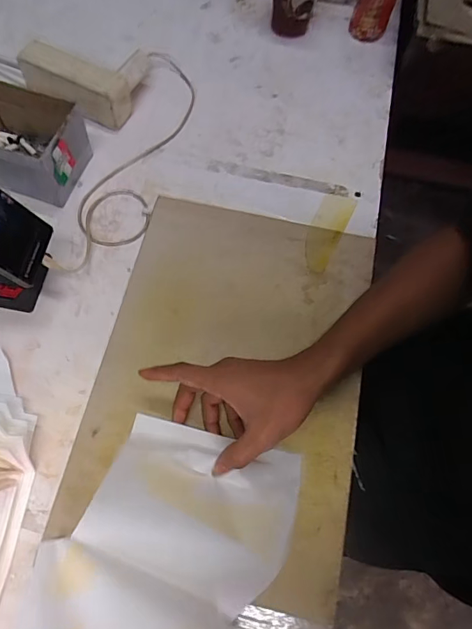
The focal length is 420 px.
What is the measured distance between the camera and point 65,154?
1.653ft

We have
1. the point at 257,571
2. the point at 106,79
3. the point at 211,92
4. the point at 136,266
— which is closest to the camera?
the point at 257,571

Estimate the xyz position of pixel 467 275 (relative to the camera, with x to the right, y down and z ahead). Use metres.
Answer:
(0.227, -0.036, 0.446)

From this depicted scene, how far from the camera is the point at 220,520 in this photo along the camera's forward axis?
1.130 feet

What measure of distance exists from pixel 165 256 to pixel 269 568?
35.0 centimetres

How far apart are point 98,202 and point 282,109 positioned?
12.00 inches

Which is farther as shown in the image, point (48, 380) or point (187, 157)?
point (187, 157)

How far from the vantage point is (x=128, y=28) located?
2.530 ft

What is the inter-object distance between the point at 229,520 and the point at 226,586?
5.1 cm

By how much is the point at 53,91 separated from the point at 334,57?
43.4 cm

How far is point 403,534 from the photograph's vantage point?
0.56 m

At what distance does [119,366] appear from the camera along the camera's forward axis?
45.8 cm

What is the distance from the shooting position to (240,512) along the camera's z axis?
0.36 metres

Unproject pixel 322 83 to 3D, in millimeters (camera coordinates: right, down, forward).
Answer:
(125, -345, 671)

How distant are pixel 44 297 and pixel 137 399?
17.0 centimetres

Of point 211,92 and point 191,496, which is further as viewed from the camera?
point 211,92

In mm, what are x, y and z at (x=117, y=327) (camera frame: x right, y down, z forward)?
(-138, 16, 474)

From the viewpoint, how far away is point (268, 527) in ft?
1.18

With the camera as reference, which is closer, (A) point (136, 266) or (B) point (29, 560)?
(B) point (29, 560)

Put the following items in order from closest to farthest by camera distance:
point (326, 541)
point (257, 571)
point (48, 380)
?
point (257, 571) < point (326, 541) < point (48, 380)

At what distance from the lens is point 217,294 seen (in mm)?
507

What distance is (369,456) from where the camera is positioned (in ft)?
1.96

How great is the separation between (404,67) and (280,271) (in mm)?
405
